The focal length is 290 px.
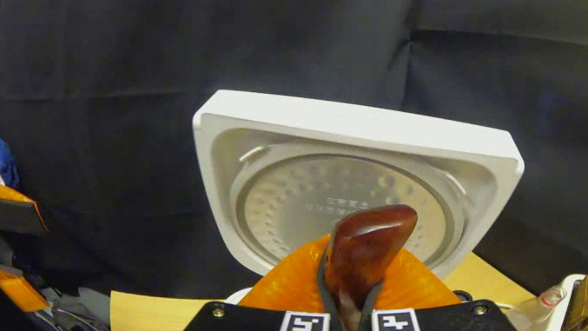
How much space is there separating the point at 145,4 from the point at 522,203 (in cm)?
99.8

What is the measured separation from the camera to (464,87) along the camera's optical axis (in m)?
0.481

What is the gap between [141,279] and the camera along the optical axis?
0.796m

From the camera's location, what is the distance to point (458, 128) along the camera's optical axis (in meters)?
0.162

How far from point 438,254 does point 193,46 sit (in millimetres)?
731

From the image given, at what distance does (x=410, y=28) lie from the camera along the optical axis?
56.9cm

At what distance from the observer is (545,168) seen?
365mm

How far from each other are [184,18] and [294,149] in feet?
2.121

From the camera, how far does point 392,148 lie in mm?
155

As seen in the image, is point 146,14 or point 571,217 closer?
point 571,217

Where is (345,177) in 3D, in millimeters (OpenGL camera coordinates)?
(34, -10, -188)

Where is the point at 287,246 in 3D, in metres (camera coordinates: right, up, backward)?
(-0.008, -0.083, -0.246)

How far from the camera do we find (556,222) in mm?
354

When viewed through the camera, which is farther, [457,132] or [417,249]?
[417,249]

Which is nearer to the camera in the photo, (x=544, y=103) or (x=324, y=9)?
(x=544, y=103)

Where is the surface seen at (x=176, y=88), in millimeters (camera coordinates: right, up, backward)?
(-329, 220, -695)

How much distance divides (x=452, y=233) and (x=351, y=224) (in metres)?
0.148

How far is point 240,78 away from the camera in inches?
28.43

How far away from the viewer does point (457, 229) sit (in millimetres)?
184

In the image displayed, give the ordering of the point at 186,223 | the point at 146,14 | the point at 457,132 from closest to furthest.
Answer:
the point at 457,132, the point at 146,14, the point at 186,223

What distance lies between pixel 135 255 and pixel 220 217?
85.8 centimetres

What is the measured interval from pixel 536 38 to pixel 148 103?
0.927 meters

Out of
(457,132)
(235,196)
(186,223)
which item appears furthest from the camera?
(186,223)
